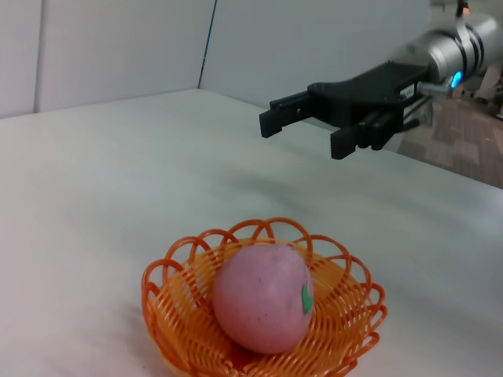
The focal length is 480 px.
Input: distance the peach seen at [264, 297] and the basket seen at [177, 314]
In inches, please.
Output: Estimated: 2.0 in.
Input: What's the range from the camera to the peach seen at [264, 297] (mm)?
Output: 251 mm.
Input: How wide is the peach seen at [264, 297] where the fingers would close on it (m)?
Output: Maybe 0.056 m.
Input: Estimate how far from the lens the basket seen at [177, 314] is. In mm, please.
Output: The camera is 266 mm from the basket seen at [177, 314].
